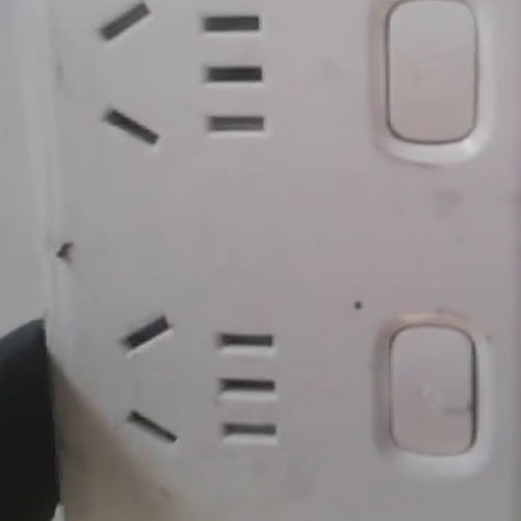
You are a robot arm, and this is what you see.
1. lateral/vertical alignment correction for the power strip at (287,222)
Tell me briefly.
Move 1.1 centimeters left and 3.2 centimeters up to align with the power strip at (287,222).
